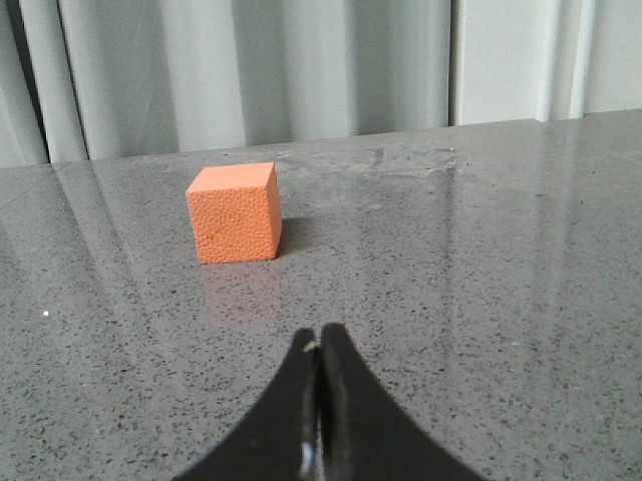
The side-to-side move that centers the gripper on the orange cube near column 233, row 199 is 6.6 cm left.
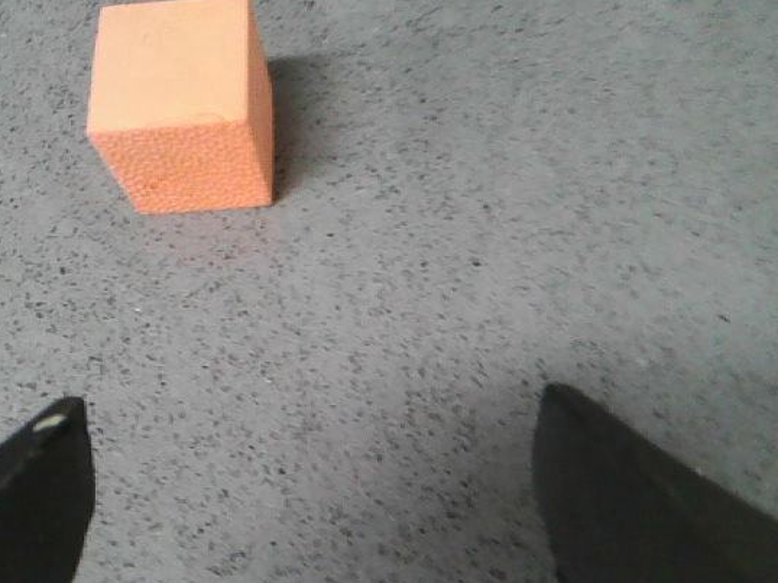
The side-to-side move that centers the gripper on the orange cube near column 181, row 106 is 5.1 cm left.
